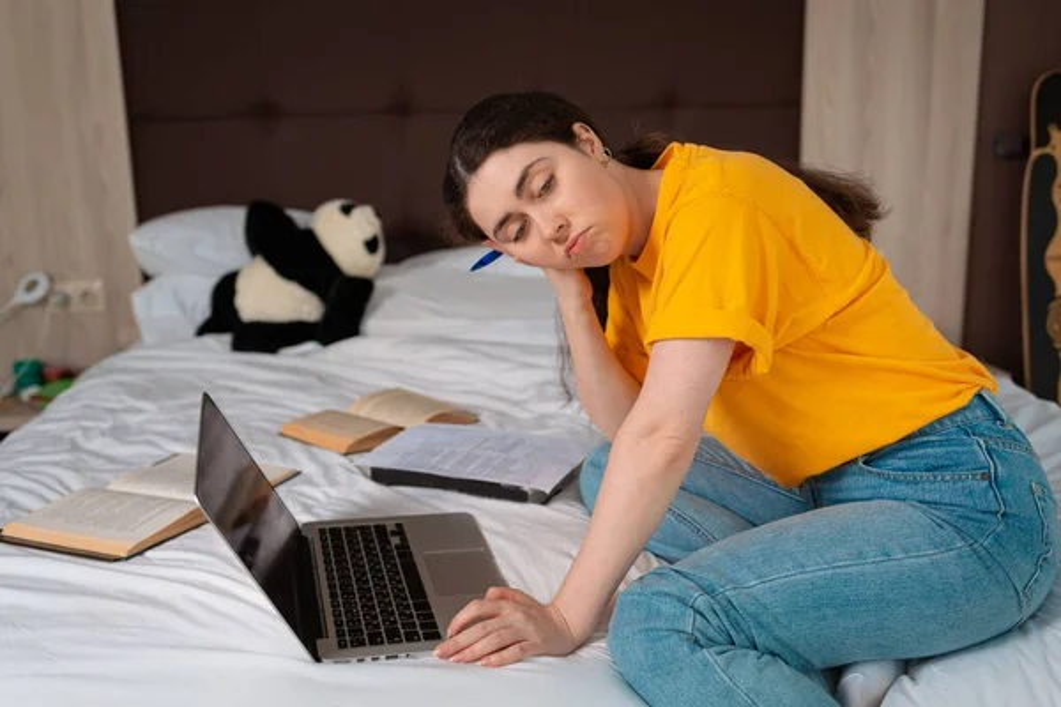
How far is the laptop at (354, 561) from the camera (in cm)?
106.6
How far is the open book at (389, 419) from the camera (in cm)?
164.3
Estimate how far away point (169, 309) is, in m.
2.33
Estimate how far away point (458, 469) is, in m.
1.42
